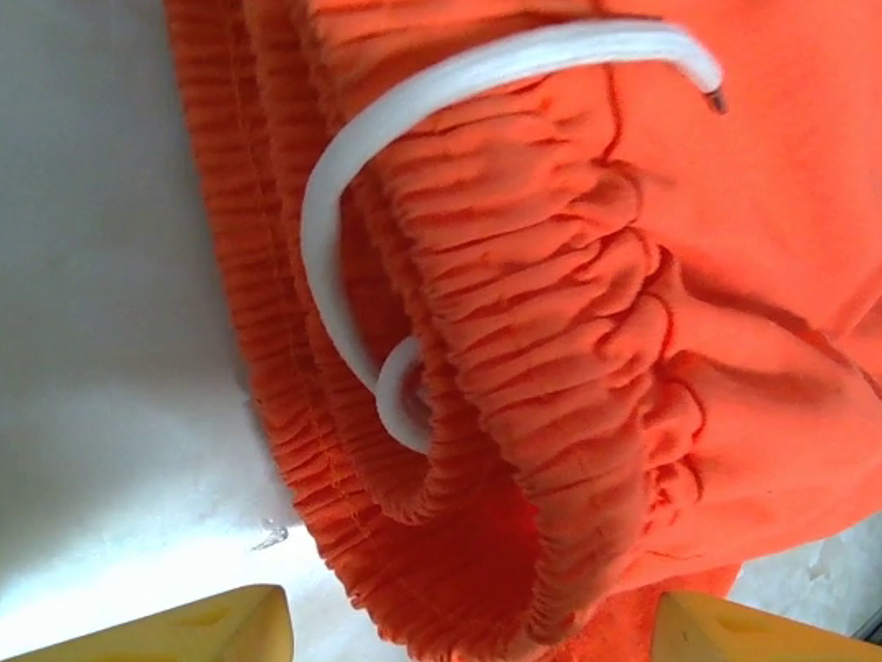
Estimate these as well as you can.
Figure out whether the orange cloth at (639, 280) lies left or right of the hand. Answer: Right.
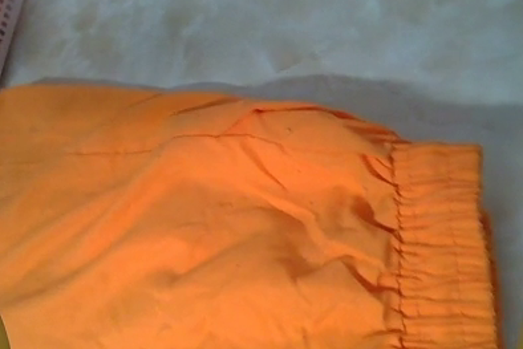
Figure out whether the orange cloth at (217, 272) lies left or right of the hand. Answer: Left.
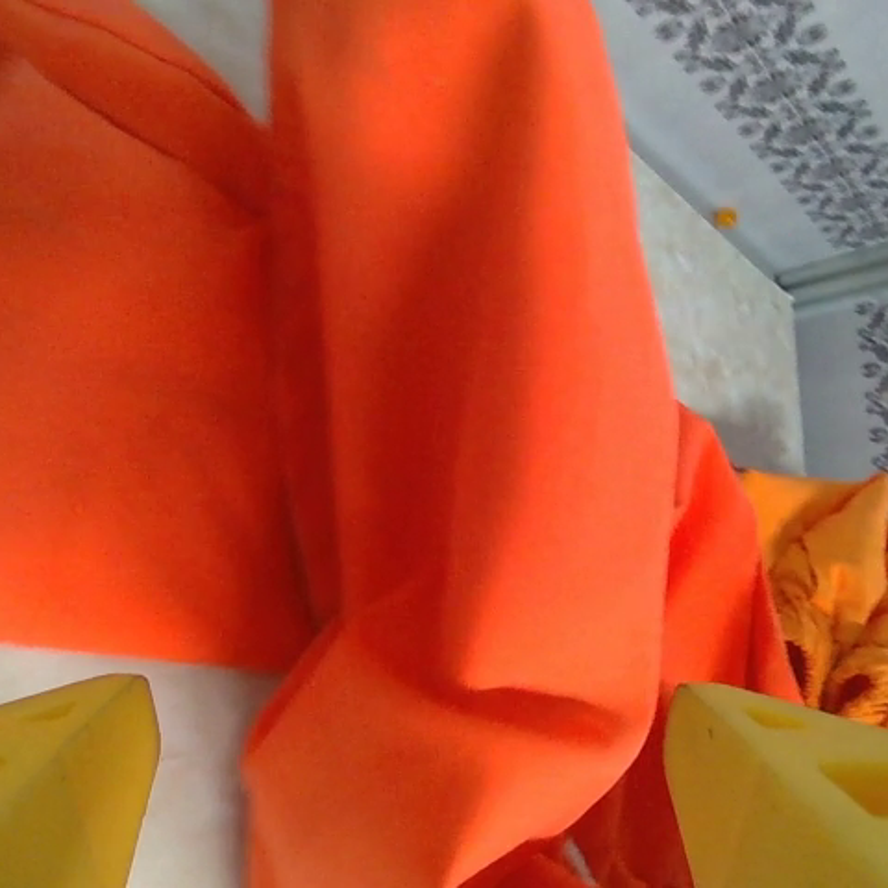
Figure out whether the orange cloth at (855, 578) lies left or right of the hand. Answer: Right.
